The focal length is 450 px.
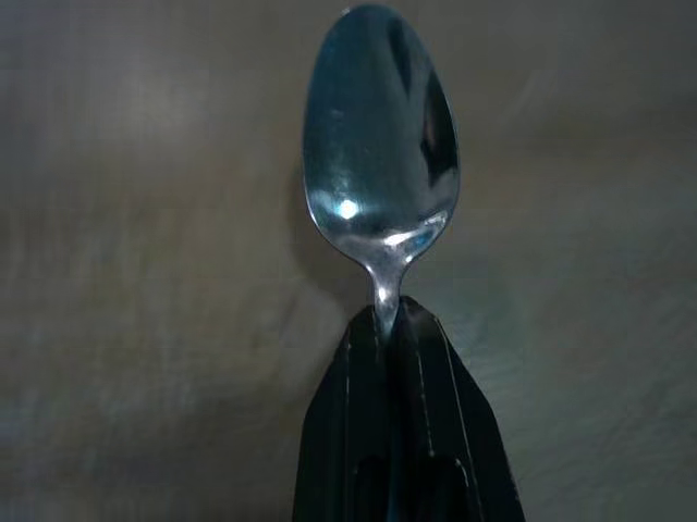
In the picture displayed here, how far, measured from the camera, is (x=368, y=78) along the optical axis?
104 mm

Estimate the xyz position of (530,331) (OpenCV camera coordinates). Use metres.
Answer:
(0.050, 0.020, 0.129)

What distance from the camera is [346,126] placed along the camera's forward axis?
10.7cm

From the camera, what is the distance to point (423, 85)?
10.8 cm

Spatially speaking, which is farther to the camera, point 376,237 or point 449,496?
point 376,237

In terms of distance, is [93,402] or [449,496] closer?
[449,496]

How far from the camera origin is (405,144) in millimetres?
107

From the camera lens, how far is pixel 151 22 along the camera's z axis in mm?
172

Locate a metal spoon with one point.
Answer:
(379,175)

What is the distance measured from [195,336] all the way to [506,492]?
0.306ft

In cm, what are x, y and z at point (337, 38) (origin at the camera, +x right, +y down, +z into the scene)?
(-0.5, -5.4, 10.7)

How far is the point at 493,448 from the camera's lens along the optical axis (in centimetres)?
6.5

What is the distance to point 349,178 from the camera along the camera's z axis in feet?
0.35

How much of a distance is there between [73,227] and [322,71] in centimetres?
9.6

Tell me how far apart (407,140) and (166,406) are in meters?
0.09

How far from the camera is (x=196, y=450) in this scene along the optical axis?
11.4 cm

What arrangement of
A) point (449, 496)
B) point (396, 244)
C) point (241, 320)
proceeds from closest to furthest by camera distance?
point (449, 496) → point (396, 244) → point (241, 320)

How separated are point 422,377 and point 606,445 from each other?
0.248 ft
